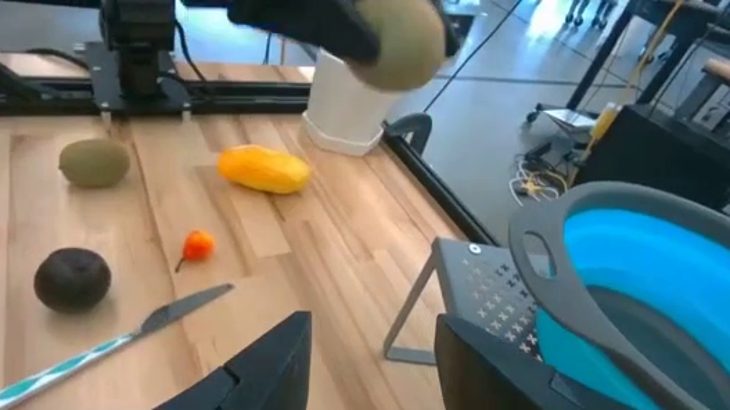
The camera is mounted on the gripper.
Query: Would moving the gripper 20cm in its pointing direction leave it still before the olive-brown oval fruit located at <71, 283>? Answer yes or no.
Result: yes
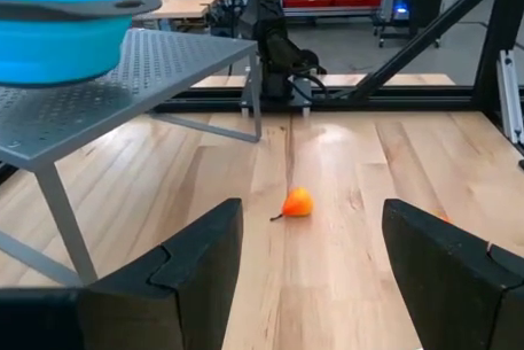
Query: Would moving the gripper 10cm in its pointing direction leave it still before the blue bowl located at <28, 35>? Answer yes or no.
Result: yes
